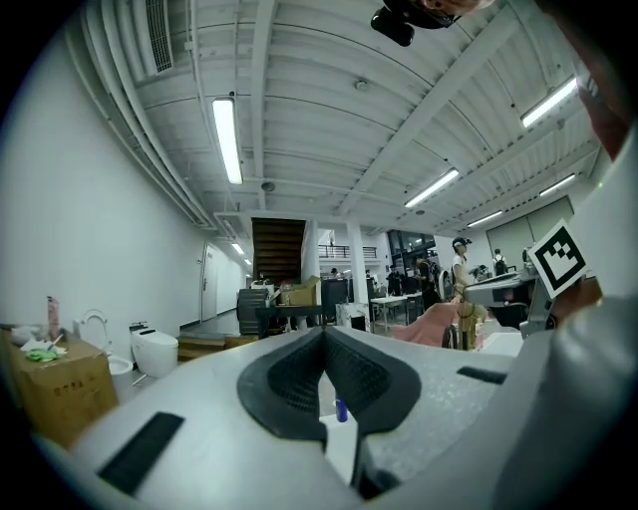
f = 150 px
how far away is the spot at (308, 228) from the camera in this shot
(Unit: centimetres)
396.7 centimetres.

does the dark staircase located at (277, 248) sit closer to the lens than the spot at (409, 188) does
No.

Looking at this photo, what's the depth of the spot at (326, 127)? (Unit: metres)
1.541 metres.

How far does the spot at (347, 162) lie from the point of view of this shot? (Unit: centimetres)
213.7 centimetres.

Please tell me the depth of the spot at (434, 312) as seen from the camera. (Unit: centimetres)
120.0 centimetres.

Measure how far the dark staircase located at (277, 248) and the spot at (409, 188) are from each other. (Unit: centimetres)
353.7 centimetres.

